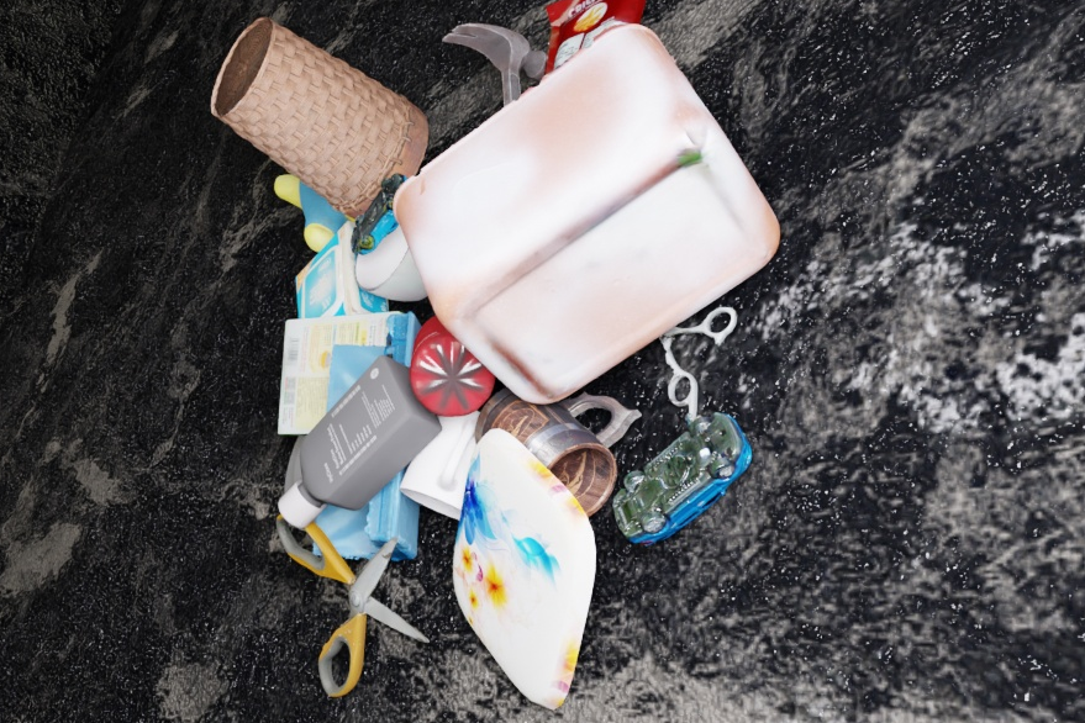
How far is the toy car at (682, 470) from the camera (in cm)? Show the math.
Opposite edges: (621, 531), (740, 427)
Actual size ≈ 11.7 cm
Size in pixels = √((740 − 621)² + (531 − 427)²) = 158 px
Focal length ≈ 1130 px
Depth = focal length × actual size ÷ size in pixels = 1130 × 11.7 ÷ 158 = 83.7 cm
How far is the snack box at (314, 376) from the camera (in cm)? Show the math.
Opposite edges: (391, 312), (281, 435)
Actual size ≈ 18.2 cm
Size in pixels = √((391 − 281)² + (435 − 312)²) = 165 px
Depth = focal length × actual size ÷ size in pixels = 1130 × 18.2 ÷ 165 = 124.6 cm
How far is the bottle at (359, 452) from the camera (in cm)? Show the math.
Opposite edges: (279, 513), (410, 383)
Actual size ≈ 16.9 cm
Size in pixels = √((410 − 279)² + (513 − 383)²) = 185 px
Depth = focal length × actual size ÷ size in pixels = 1130 × 16.9 ÷ 185 = 103.2 cm
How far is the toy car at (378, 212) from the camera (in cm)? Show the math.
Opposite edges: (396, 173), (354, 253)
Actual size ≈ 9.9 cm
Size in pixels = √((396 − 354)² + (253 − 173)²) = 90 px
Depth = focal length × actual size ÷ size in pixels = 1130 × 9.9 ÷ 90 = 124.3 cm
